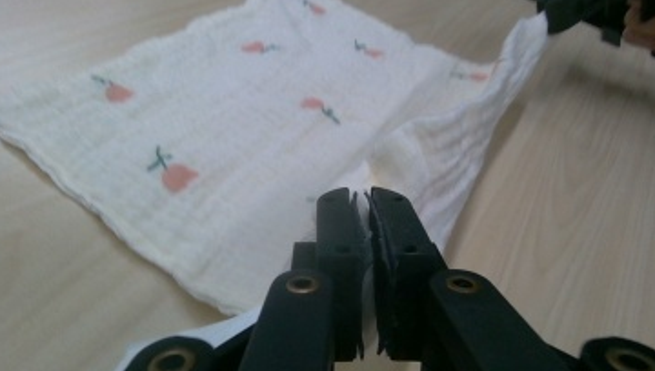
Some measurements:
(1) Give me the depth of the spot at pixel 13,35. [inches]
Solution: 9.5 inches
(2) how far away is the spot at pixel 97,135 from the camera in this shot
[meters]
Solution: 0.200 meters
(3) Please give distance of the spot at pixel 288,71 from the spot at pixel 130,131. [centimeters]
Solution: 11.6 centimeters
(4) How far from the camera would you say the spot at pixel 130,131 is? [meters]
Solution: 0.207 meters
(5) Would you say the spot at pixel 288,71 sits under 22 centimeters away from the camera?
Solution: No
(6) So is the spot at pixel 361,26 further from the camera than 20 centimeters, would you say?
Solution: Yes
